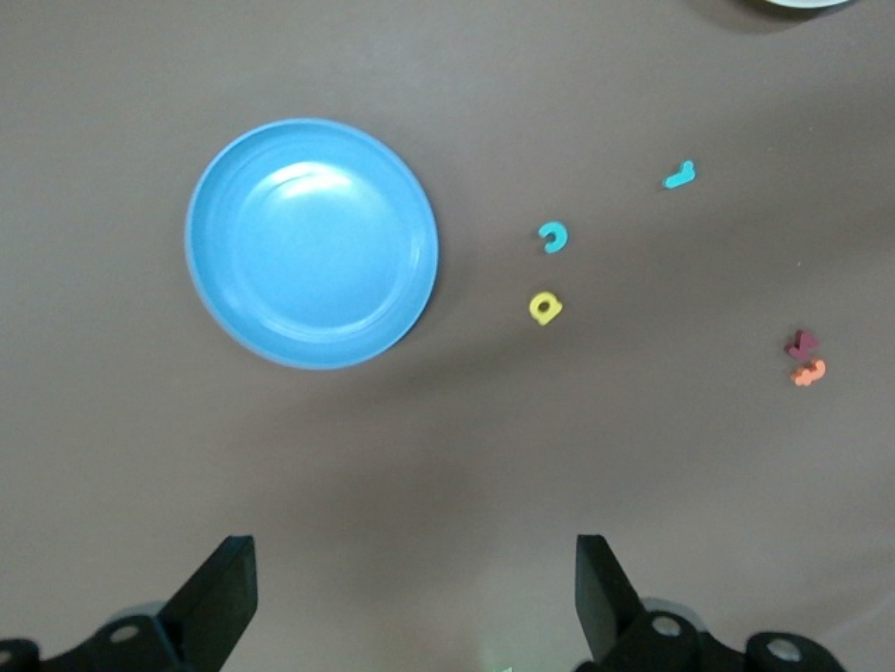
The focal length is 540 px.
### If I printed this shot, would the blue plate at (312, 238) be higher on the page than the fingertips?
Yes

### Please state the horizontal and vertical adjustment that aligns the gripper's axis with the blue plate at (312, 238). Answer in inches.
Left 4.1 inches / up 4.8 inches

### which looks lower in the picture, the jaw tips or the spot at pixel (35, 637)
The spot at pixel (35, 637)

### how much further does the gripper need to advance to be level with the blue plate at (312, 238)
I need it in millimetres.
294 millimetres

